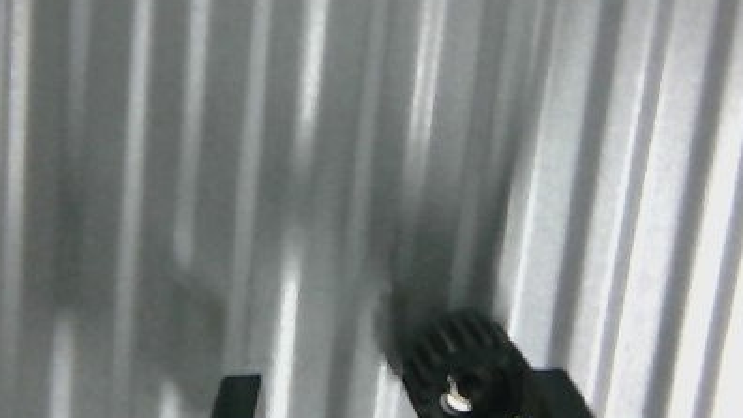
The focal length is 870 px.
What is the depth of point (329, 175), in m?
0.157
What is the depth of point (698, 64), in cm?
15.6
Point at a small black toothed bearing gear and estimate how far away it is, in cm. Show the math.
Location: (462, 370)
Opposite edges: (418, 417), (513, 346)
Apparent size = sqrt((513 - 418)^2 + (417 - 346)^2) = 119 px
Actual size ≈ 2.1 cm
Distance from the camera = focal length * actual size / apparent size = 870 * 2.1 / 119 = 15.4 cm
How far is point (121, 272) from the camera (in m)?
0.158
